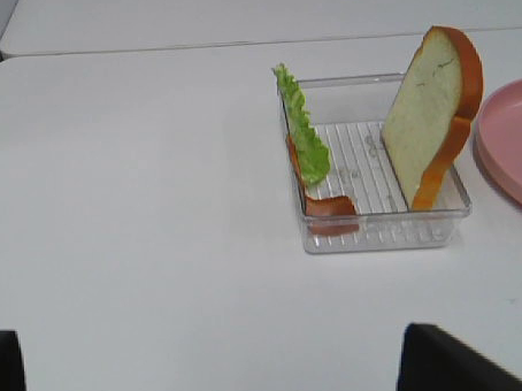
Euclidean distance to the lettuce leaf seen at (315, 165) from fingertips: 0.42 metres
